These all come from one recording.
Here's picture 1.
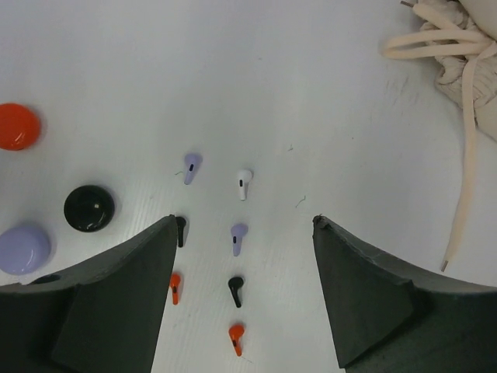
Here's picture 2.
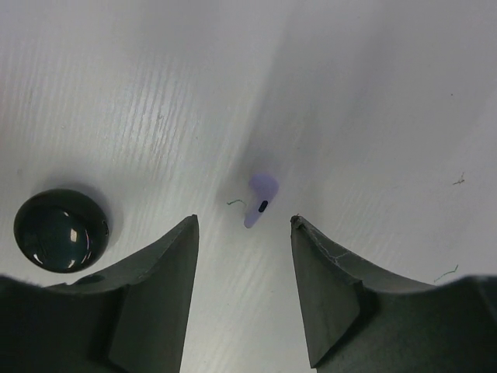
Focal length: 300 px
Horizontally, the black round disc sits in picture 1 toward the left.
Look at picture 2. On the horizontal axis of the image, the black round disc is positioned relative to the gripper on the left.
